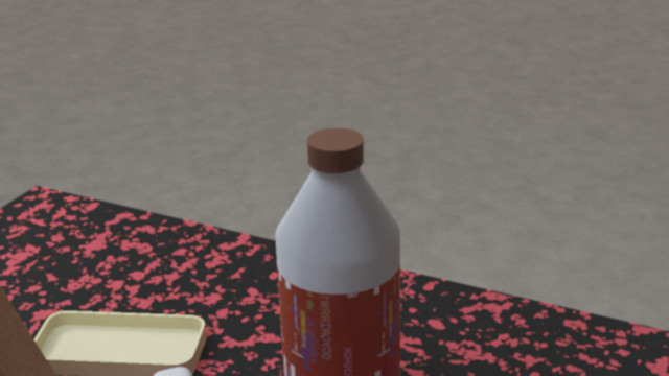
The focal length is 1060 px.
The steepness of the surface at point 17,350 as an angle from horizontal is 90°.
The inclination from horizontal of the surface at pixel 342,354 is 90°.
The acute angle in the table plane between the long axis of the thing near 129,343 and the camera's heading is 83°.
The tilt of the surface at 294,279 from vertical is 0°.
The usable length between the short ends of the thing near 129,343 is 0.11m.
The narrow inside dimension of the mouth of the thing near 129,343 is 0.05m.
